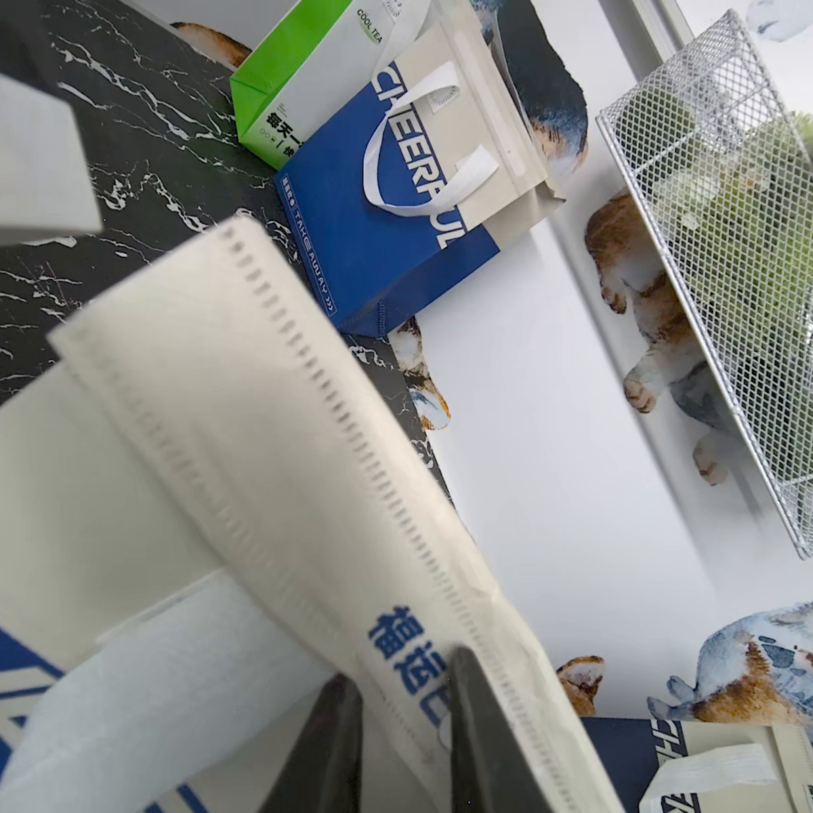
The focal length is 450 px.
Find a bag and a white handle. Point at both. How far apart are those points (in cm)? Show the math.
Bag: at (416, 184), depth ≈ 46.0 cm
White handle: at (479, 164), depth ≈ 42.0 cm
Difference across the image ≈ 5.8 cm
Depth difference = 46.0 − 42.0 = 4.0 cm
Straight-line distance = √(difference across the image² + depth difference²) = √(5.8² + 4.0²) = 7.0 cm
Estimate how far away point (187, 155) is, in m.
0.44
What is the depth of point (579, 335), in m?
0.54
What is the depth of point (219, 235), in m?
0.06
